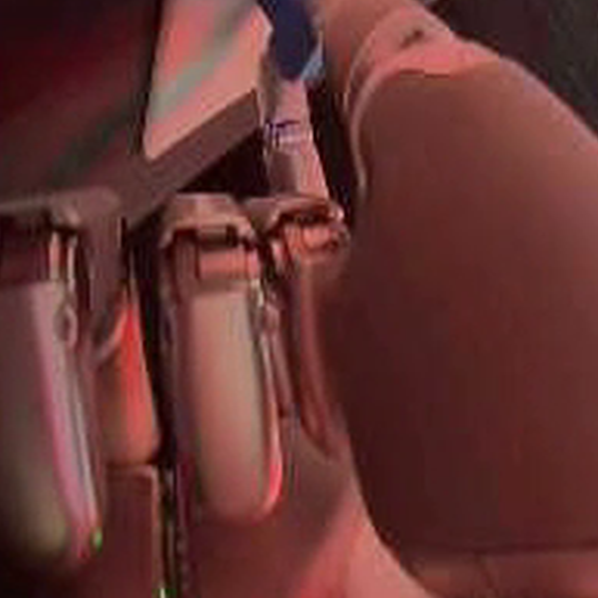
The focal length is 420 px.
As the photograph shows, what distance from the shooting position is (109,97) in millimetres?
121

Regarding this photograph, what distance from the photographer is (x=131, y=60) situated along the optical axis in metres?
0.111

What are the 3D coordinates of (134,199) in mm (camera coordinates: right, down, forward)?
(-96, -41, 236)

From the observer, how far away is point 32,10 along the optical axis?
0.227ft

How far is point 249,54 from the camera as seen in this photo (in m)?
0.157

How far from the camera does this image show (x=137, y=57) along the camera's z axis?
11.2 centimetres

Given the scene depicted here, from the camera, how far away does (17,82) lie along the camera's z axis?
3.28 inches

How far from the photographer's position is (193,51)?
0.121m

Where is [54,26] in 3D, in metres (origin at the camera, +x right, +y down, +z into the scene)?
(-0.057, -0.043, 0.078)

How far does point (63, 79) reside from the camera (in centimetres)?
9.6

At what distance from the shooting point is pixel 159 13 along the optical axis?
101 millimetres
